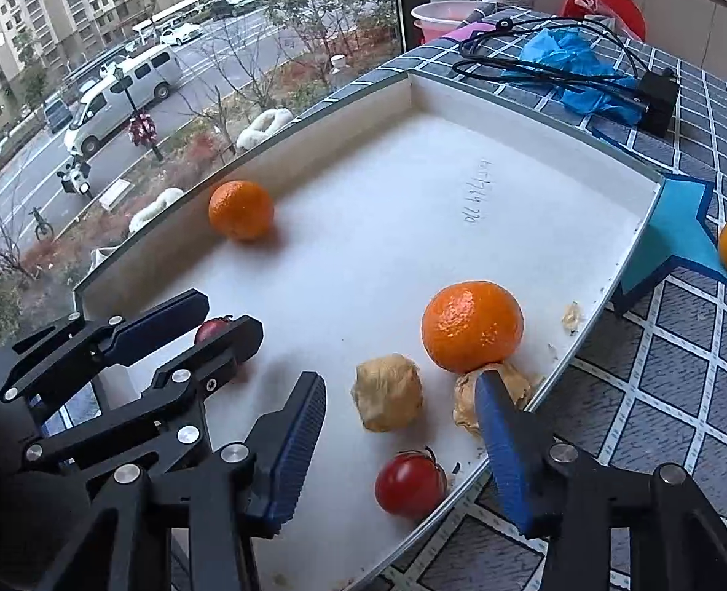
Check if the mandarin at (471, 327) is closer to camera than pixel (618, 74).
Yes.
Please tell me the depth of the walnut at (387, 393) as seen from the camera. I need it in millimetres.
Approx. 132 millimetres.
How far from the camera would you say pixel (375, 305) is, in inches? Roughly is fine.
Approx. 7 inches.
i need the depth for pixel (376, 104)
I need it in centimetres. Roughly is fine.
Approx. 26 centimetres.
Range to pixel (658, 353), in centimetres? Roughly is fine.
Approx. 14 centimetres.
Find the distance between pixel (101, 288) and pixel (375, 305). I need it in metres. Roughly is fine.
Approx. 0.17 metres.
